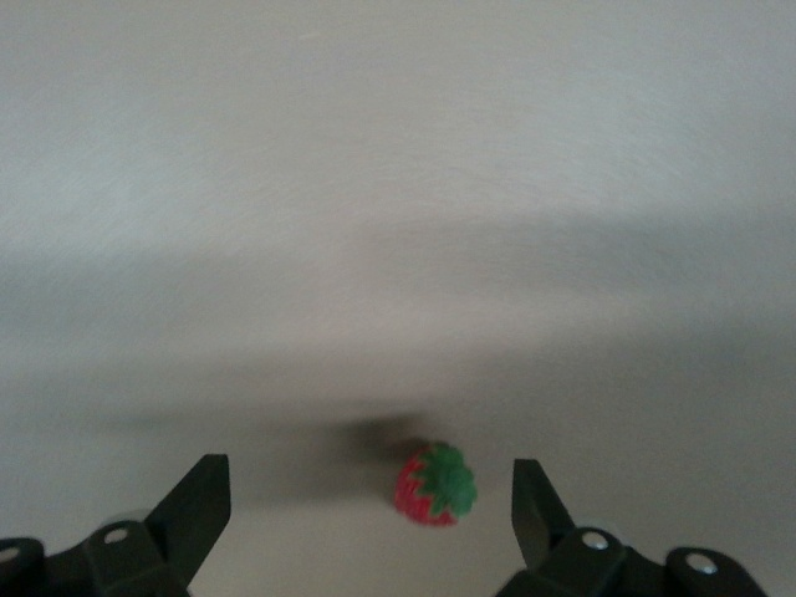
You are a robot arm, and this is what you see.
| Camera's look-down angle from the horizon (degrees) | 81° |
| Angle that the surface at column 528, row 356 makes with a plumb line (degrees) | 90° |
